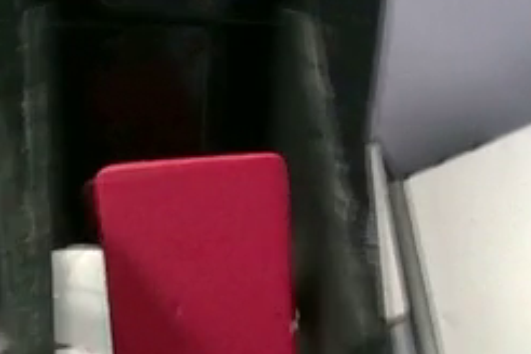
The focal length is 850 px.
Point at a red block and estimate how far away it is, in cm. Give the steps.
Location: (195, 227)
Endpoints: (107, 291), (291, 280)
Apparent size = sqrt((291 - 107)^2 + (291 - 280)^2) = 184 px
Actual size: about 2.8 cm
Depth = focal length * actual size / apparent size = 850 * 2.8 / 184 = 12.9 cm
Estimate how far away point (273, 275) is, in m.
0.129
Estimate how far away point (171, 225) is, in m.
0.128
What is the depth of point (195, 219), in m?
0.128
